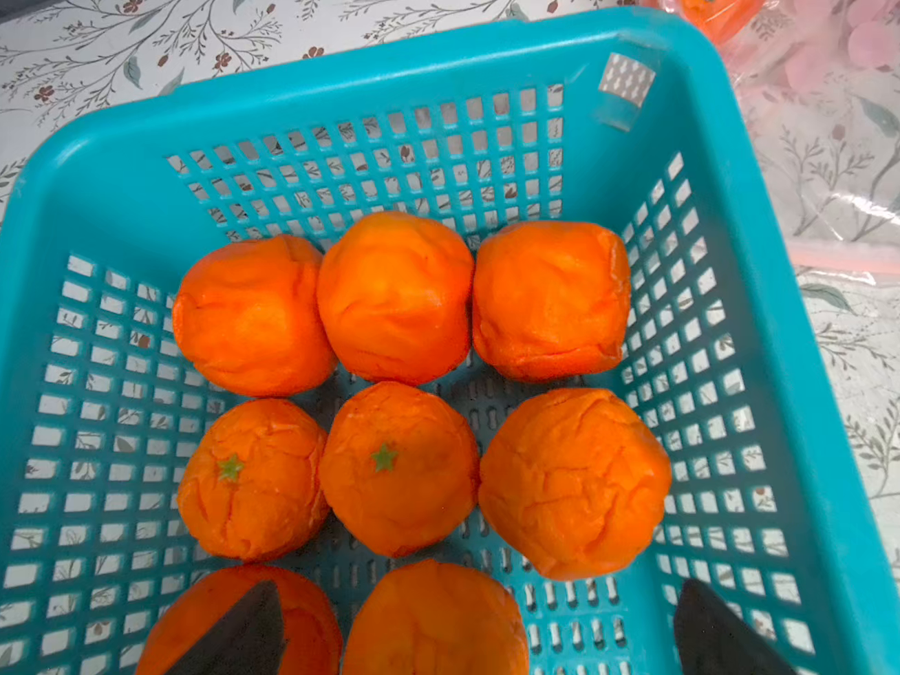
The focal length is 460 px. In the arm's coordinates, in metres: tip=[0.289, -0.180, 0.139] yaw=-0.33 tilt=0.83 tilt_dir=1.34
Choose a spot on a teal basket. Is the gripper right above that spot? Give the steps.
Teal basket: at (358, 63)
Spot straight below the gripper: (504, 560)
Gap right in the picture ≈ -0.044 m
Gap up in the picture ≈ 0.162 m
Picture right, in the arm's axes = (cos(yaw), sin(yaw)) = (cos(-0.33), sin(-0.33)) = (0.946, -0.324)
Picture up, in the arm's axes = (-sin(yaw), cos(yaw)) = (0.324, 0.946)
Move = gap right · picture right + gap up · picture up = -0.044 · (0.946, -0.324) + 0.162 · (0.324, 0.946) = (0.011, 0.168) m
Goal = tip + move = (0.289, -0.180) + (0.011, 0.168) = (0.300, -0.012) m
Length of the move = √(0.011² + 0.168²) = 0.168 m
Lined up (within 0.02 m)? 0.168 ≥ 0.02, so no
